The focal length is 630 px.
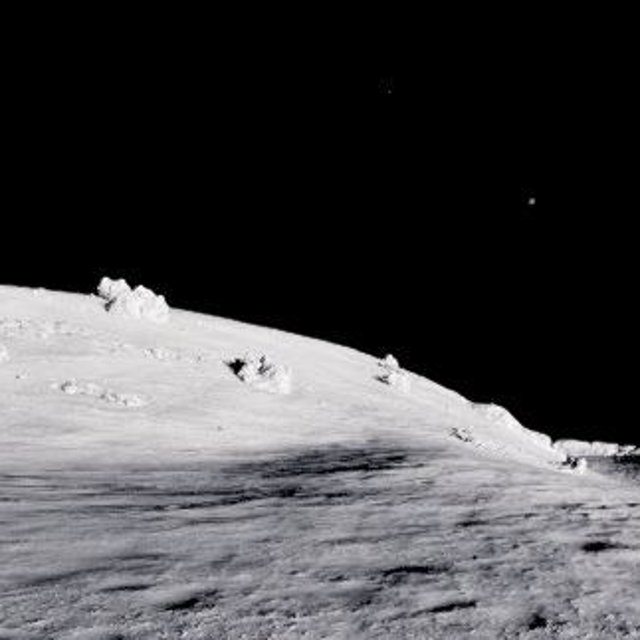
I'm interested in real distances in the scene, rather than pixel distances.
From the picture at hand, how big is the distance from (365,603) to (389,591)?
675 millimetres

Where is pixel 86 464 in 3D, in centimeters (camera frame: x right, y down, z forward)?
(-944, 619, 2691)

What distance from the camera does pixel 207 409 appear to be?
49762mm

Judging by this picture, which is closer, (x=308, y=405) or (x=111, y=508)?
(x=111, y=508)

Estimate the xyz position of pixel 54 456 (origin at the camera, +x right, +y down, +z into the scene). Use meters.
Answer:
(-11.37, 6.25, 28.80)

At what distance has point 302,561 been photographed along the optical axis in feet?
31.5

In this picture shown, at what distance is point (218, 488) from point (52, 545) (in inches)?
386

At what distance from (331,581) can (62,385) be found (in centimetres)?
4238

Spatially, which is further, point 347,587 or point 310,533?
point 310,533

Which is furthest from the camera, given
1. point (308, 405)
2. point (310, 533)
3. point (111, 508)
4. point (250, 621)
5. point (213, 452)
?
point (308, 405)

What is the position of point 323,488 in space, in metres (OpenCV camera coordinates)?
(0.15, 5.57, 20.13)

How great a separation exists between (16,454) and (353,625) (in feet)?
83.4

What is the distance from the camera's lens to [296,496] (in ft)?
58.7

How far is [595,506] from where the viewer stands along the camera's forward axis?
17534 millimetres

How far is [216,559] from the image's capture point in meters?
9.63

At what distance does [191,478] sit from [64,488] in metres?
5.60

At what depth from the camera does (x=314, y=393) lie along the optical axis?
6645 cm

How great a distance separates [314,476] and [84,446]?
1464 centimetres

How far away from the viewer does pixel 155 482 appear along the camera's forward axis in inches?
835

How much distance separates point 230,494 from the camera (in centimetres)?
1830

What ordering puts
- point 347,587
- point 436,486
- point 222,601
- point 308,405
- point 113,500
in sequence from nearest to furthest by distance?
1. point 222,601
2. point 347,587
3. point 113,500
4. point 436,486
5. point 308,405

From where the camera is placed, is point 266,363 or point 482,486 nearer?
point 482,486

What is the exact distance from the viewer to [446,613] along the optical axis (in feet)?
22.6
